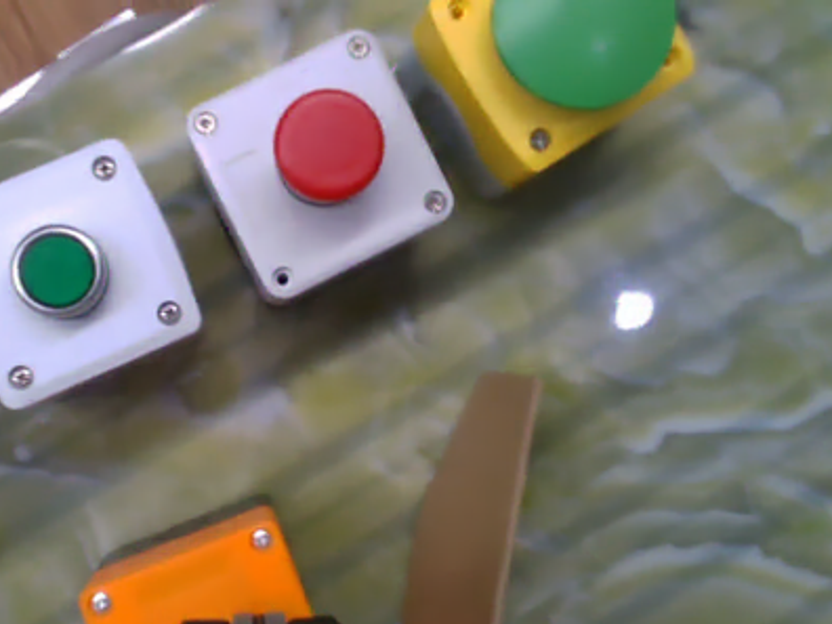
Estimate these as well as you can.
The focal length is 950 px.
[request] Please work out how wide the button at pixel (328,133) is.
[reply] around 1.3 inches
